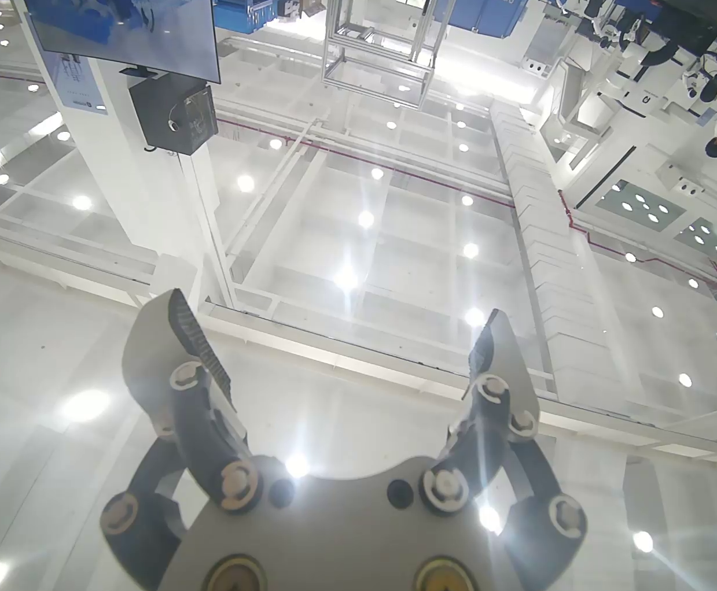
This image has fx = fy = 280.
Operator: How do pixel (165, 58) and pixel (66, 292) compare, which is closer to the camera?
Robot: pixel (165, 58)
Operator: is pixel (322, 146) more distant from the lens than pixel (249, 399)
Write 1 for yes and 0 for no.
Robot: 1
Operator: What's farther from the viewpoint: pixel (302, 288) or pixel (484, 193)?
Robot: pixel (484, 193)
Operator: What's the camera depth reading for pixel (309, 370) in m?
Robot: 2.96
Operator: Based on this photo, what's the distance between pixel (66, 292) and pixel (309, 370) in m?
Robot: 2.86
